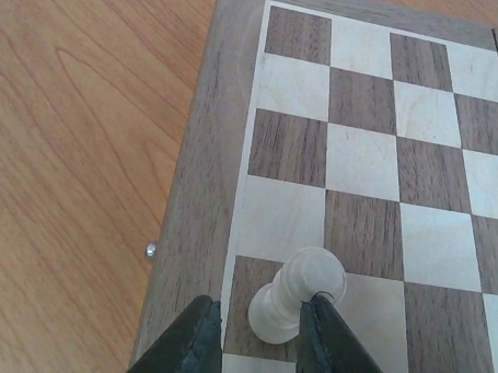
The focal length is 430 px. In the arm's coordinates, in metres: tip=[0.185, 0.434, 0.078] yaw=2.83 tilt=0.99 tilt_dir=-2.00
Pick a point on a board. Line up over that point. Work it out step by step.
Board: at (420, 144)
Where the gripper would land: (241, 348)
Gap right in the picture: about 0.074 m
Gap up in the picture: about 0.081 m
Picture right, in the arm's axes = (cos(yaw), sin(yaw)) = (cos(2.83), sin(2.83)) = (-0.952, 0.307)
Picture up, in the arm's axes = (-sin(yaw), cos(yaw)) = (-0.307, -0.952)
Move = gap right * picture right + gap up * picture up = 0.074 * (-0.952, 0.307) + 0.081 * (-0.307, -0.952) = (-0.095, -0.054) m
Goal = tip + move = (0.185, 0.434) + (-0.095, -0.054) = (0.090, 0.380) m
Length of the move = sqrt((-0.095)^2 + (-0.054)^2) = 0.109 m
Lined up to begin with (within 0.02 m)? 0.109 >= 0.02, so no
